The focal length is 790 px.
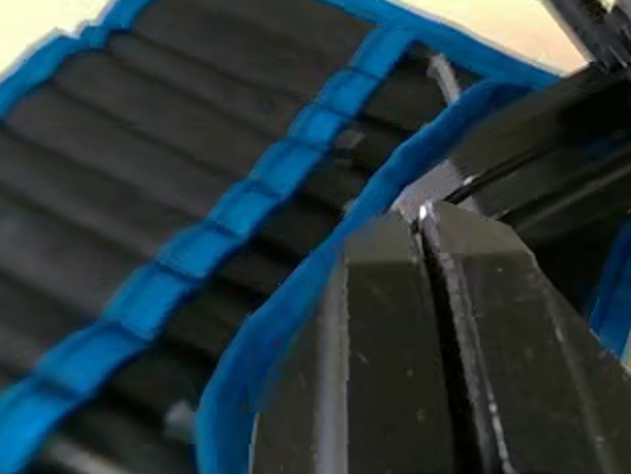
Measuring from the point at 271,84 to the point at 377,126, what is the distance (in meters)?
0.04

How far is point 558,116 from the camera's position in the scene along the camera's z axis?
17.0 centimetres

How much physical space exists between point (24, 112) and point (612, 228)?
0.499ft

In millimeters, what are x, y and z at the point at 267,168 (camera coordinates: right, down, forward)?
(-12, -18, 202)

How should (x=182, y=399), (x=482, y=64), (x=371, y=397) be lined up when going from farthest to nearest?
(x=482, y=64)
(x=182, y=399)
(x=371, y=397)

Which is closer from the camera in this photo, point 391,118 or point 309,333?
point 309,333

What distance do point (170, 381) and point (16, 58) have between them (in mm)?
116

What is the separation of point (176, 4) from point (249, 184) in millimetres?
82

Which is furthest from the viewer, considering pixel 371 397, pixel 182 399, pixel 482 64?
pixel 482 64

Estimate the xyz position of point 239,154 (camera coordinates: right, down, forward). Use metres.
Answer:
(-0.020, -0.022, 0.205)

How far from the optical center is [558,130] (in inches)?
6.69

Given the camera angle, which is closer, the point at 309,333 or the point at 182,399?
the point at 309,333

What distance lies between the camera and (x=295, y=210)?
0.637 feet

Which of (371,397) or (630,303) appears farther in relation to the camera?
(630,303)

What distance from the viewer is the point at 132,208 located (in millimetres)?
190

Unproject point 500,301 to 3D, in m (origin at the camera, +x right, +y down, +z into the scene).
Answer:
(0.017, 0.006, 0.071)

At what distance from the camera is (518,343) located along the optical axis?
0.07 m

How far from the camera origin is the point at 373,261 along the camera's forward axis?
0.08 metres

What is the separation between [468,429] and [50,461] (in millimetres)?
108

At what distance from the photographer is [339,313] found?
7.1 cm

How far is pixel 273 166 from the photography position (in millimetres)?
202

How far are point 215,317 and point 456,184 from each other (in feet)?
0.19

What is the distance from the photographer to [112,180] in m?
0.20
